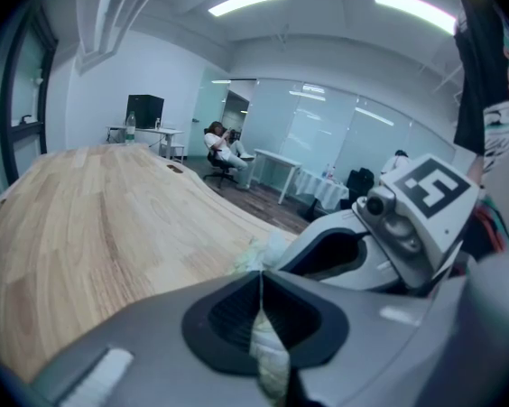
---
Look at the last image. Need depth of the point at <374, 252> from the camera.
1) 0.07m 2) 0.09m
2) 0.09m
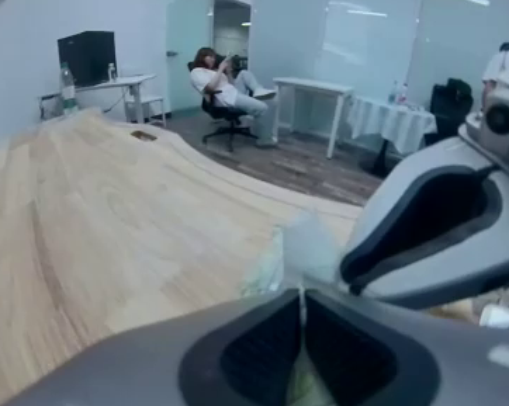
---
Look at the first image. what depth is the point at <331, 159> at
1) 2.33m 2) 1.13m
1) 2.33m
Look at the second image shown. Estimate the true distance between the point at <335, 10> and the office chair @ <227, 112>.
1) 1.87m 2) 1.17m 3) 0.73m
1) 1.87m
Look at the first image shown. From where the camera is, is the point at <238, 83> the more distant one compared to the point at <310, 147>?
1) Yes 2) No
1) Yes
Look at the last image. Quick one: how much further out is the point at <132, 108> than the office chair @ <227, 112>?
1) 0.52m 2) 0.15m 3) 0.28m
1) 0.52m
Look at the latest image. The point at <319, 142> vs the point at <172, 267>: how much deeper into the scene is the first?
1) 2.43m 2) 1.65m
1) 2.43m
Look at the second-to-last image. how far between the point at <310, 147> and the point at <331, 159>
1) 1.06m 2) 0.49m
2) 0.49m
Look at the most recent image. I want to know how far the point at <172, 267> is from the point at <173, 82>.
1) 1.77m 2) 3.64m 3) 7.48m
2) 3.64m
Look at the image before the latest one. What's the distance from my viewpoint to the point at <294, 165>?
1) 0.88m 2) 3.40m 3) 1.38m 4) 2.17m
4) 2.17m
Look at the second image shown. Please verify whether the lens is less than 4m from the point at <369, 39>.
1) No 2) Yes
2) Yes
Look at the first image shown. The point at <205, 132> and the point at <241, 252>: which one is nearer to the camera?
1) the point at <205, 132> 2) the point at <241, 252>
2) the point at <241, 252>
